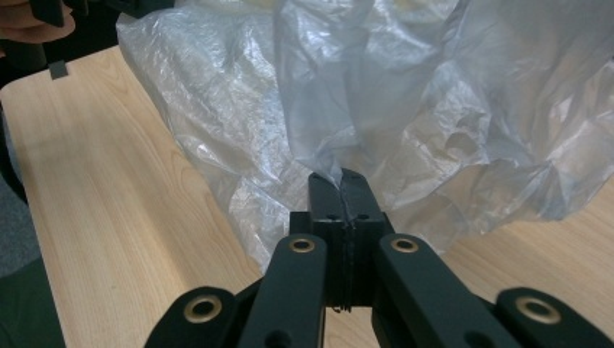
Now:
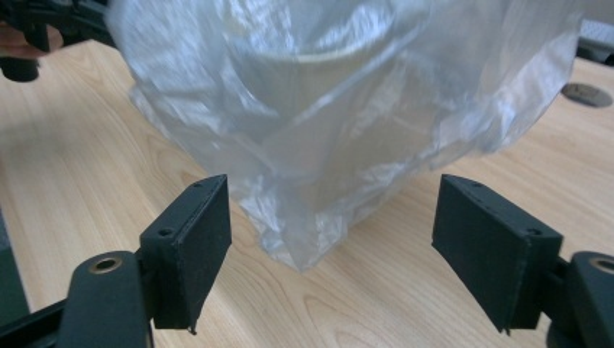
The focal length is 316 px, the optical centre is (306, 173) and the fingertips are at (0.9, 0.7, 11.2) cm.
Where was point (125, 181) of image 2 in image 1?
[150, 201]
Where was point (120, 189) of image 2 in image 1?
[146, 210]
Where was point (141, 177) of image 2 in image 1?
[166, 197]
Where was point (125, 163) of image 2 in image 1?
[150, 180]
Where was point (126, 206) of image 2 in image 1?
[153, 232]
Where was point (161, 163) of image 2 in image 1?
[185, 182]
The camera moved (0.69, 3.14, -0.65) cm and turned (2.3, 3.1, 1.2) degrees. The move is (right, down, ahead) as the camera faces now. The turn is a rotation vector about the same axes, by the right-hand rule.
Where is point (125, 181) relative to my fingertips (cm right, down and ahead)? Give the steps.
Match in image 1: (150, 201)
Lens distortion: small
Without the rotation = (150, 201) rotated by (-2.3, -3.1, -1.2) degrees = (128, 218)
Parallax in y = 218 - 181 = 37 px
Pixels from centre = 218 - 173 = 45 px
Depth = (focal length * move down - pixels from centre * move ahead) / parallax = (316 * 3.14 - 45 * (-0.65)) / 37 = (992.24 - (-29.25)) / 37 = 1021.49 / 37 = 27.6 cm
Right of the camera = (x - centre x) * depth / focal length = (125 - 306) * 27.6 / 316 = -15.8 cm
Down from the camera = (y - centre y) * depth / focal length = (181 - 173) * 27.6 / 316 = 0.7 cm
From the fingertips = (right, down, depth) - fingertips = (-15.8, 0.7, 27.6) - (0.9, 0.7, 11.2) = (-16.7, 0.0, 16.4) cm
Is that point where the fingertips would close? no
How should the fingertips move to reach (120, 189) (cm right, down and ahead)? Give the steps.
Match in image 1: (146, 210)
Lens distortion: small
Without the rotation = (146, 210) rotated by (-2.3, -3.1, -1.2) degrees = (124, 228)
Parallax in y = 228 - 189 = 39 px
Pixels from centre = 228 - 173 = 55 px
Depth = (focal length * move down - pixels from centre * move ahead) / parallax = (316 * 3.14 - 55 * (-0.65)) / 39 = (992.24 - (-35.75)) / 39 = 1027.99 / 39 = 26.4 cm
Right of the camera = (x - centre x) * depth / focal length = (120 - 306) * 26.4 / 316 = -15.5 cm
Down from the camera = (y - centre y) * depth / focal length = (189 - 173) * 26.4 / 316 = 1.3 cm
From the fingertips = (right, down, depth) - fingertips = (-15.5, 1.3, 26.4) - (0.9, 0.7, 11.2) = (-16.4, 0.6, 15.2) cm
Is that point where the fingertips would close? no
